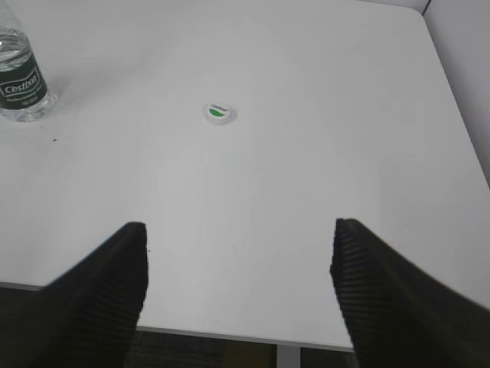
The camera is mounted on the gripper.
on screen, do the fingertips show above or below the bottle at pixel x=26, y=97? Below.
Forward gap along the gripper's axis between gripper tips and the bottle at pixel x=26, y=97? 30.6 centimetres.
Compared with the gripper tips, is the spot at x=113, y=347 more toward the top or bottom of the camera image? Bottom.
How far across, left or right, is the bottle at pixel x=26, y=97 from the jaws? 22.5 centimetres to the left.
